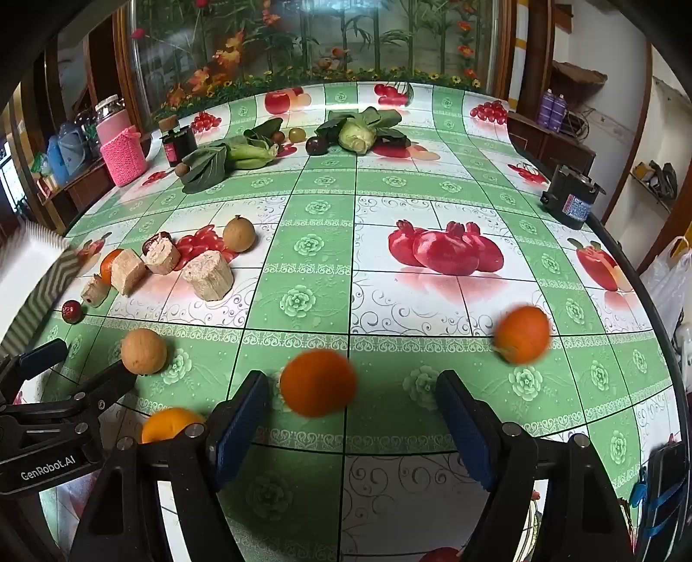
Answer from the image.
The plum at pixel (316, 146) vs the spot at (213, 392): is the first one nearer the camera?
No.
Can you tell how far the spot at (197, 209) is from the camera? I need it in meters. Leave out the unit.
0.23
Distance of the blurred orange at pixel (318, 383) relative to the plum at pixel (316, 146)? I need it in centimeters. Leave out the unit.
29
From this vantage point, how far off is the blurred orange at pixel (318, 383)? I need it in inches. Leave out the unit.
4
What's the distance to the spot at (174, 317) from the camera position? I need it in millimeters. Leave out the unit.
147
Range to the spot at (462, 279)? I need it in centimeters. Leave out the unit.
16
